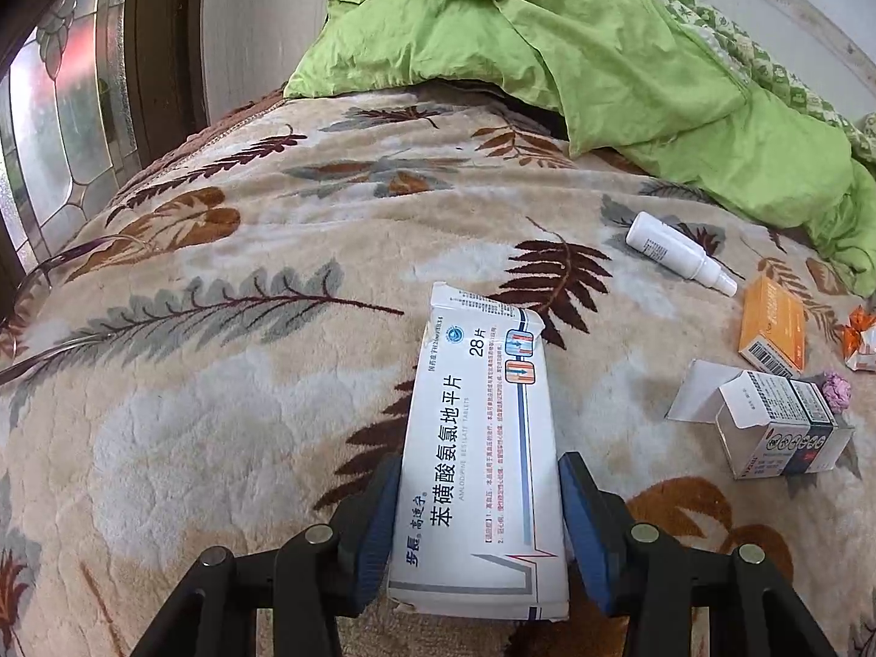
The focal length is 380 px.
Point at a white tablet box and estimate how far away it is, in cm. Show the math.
Pixel: (484, 446)
Edge pixels: (403, 446), (557, 457)
Span in pixels = sqrt((557 - 403)^2 + (457 - 446)^2) = 154 px
Real span: about 5.0 cm
Distance = focal length * real span / span in pixels = 380 * 5.0 / 154 = 12.3 cm
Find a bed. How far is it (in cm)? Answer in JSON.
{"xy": [241, 385], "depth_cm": 13.1}
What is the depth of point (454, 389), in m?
0.13
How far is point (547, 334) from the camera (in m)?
0.18
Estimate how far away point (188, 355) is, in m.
0.13
